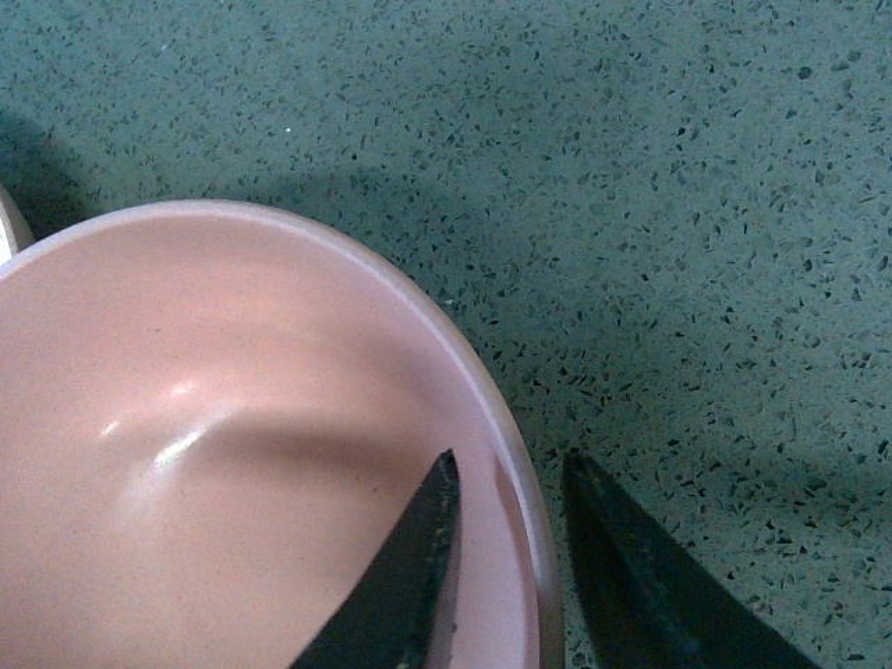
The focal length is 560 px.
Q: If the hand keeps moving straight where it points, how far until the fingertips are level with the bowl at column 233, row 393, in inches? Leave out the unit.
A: 1.5
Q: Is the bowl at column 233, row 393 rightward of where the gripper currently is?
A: no
